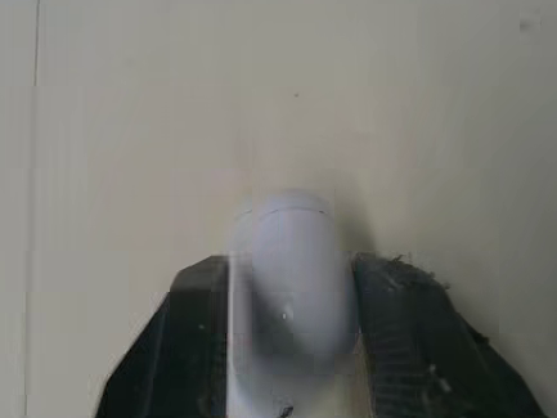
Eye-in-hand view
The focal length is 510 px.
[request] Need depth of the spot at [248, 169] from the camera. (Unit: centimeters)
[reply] The camera is 14.3 cm from the spot at [248, 169].
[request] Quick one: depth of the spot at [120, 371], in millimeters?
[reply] The depth is 66 mm.
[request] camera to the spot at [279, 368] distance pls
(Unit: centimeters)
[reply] Looks like 9.1 cm.
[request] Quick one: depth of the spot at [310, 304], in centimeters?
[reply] It's 8.5 cm away.
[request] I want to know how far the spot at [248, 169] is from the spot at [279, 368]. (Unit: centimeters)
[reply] Straight line: 6.7 cm.
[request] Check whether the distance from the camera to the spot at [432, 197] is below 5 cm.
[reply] Nope
